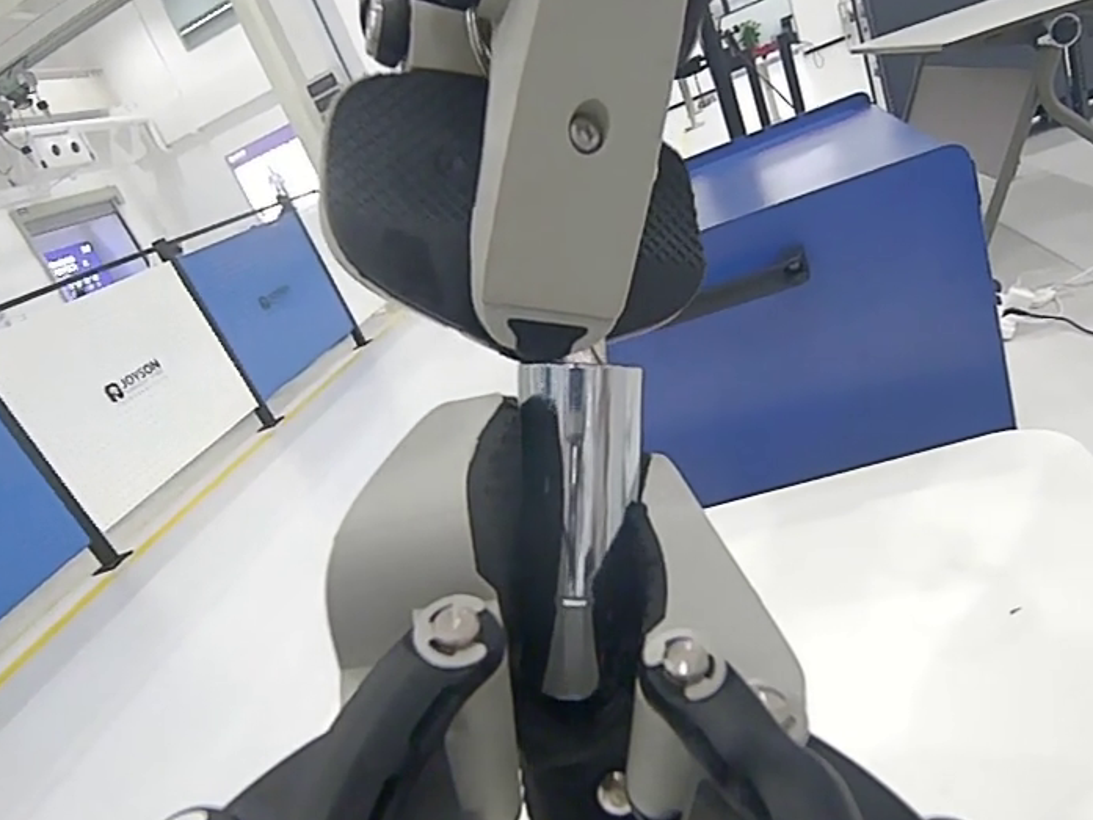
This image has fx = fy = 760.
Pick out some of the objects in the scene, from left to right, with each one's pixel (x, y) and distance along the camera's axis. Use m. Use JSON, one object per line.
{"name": "blue barrier panel", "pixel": [267, 289], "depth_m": 4.784}
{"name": "blue box", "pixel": [846, 311], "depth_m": 0.625}

